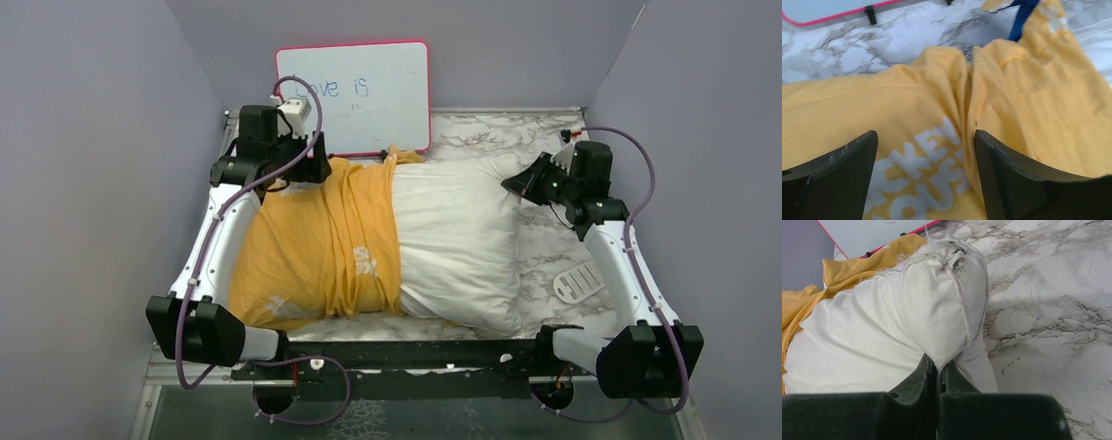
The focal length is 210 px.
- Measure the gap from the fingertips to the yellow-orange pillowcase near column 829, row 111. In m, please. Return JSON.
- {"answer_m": 0.083}
